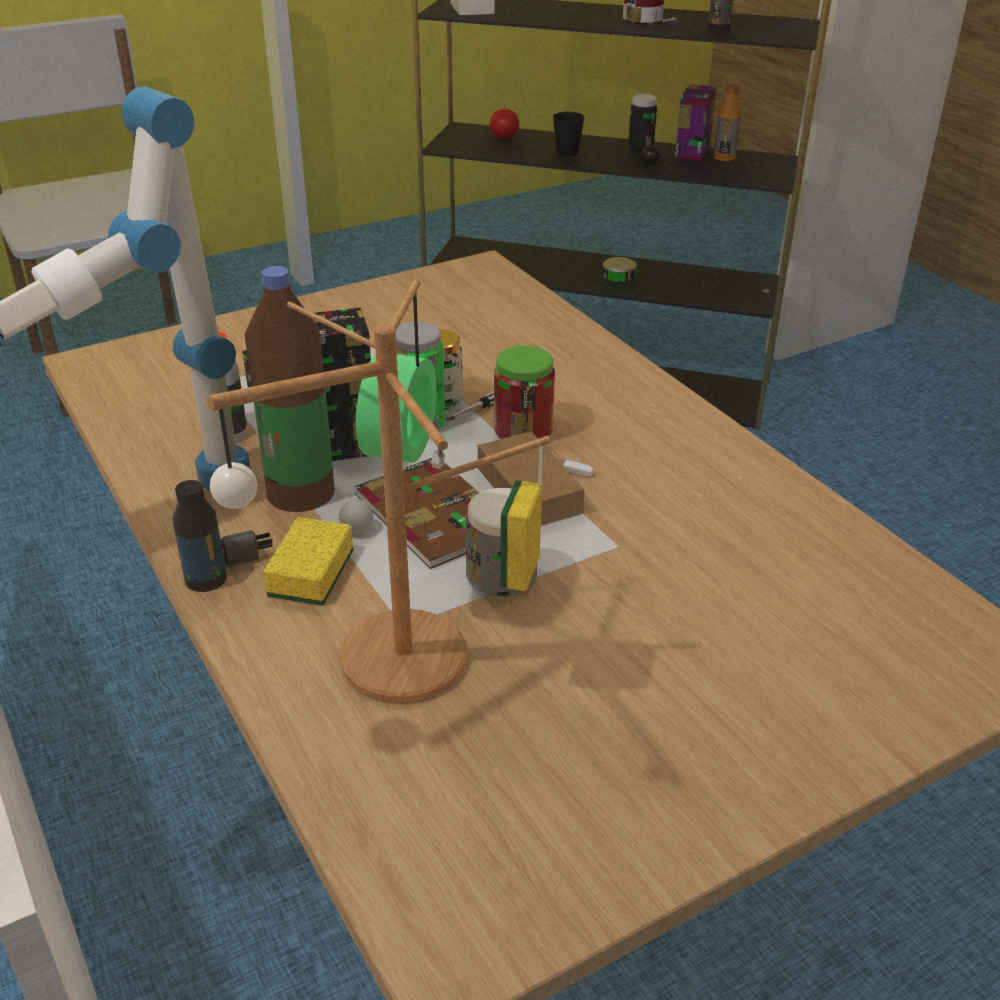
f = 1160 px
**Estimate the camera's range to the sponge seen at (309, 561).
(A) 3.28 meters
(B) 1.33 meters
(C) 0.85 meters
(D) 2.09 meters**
B

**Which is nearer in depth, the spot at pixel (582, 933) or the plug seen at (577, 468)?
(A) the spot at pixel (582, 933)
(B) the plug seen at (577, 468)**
A

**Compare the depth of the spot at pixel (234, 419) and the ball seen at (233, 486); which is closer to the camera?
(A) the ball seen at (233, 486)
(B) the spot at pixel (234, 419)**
A

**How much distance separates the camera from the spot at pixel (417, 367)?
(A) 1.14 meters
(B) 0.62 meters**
A

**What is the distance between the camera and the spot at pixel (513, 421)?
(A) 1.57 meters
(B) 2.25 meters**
A

